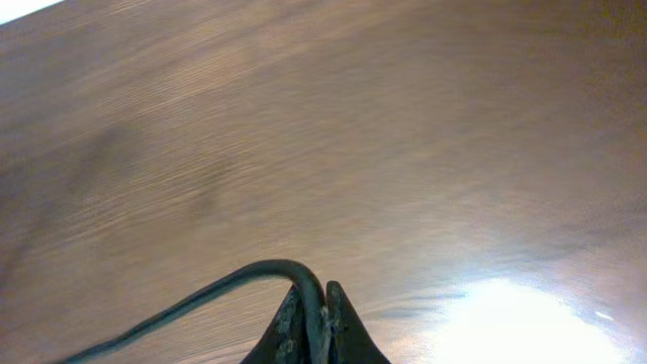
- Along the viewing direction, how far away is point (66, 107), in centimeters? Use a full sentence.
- From where the picture was taken, point (66, 107) is about 33.5 centimeters away.
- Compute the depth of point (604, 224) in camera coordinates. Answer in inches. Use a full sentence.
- The distance from the camera to point (604, 224) is 11.8 inches.
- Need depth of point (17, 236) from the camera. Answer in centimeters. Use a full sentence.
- Along the camera's viewing axis, point (17, 236) is 32.9 centimeters out.
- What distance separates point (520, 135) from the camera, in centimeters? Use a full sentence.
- Seen from the camera, point (520, 135) lies at a depth of 30.9 centimeters.
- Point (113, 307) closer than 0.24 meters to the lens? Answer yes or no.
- No
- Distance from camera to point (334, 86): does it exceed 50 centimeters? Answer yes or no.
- No
